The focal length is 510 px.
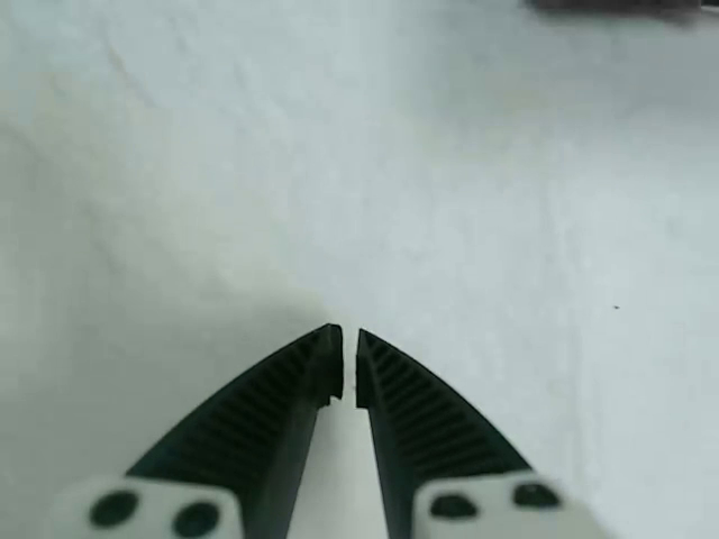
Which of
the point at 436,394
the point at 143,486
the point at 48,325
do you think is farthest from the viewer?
the point at 48,325

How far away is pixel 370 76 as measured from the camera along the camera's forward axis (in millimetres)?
152

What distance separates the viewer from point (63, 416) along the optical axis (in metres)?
0.136

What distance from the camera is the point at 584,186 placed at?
0.149 m

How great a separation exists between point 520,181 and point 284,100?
0.073 metres

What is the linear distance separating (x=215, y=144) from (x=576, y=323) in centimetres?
11.6

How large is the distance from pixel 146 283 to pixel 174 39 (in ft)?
0.239

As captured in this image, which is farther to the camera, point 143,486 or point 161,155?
point 161,155

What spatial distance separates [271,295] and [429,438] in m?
0.067

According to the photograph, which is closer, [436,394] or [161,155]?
[436,394]

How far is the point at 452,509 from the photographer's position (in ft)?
0.247

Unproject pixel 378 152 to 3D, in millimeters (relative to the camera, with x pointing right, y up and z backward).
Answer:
(2, 35, -149)

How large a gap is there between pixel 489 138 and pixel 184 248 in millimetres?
94

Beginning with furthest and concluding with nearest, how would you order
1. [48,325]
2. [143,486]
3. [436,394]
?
1. [48,325]
2. [436,394]
3. [143,486]

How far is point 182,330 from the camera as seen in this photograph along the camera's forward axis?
0.460ft

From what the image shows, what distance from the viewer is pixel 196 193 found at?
0.145m

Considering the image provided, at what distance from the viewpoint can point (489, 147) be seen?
150 mm

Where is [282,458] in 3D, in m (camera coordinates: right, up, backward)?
(-0.016, -0.034, -0.092)

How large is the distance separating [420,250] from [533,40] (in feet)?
0.242

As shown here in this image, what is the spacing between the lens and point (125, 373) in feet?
0.453

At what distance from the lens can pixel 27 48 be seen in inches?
5.86

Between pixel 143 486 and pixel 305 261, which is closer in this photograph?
pixel 143 486

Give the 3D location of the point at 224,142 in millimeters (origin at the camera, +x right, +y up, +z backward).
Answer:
(-43, 37, -147)
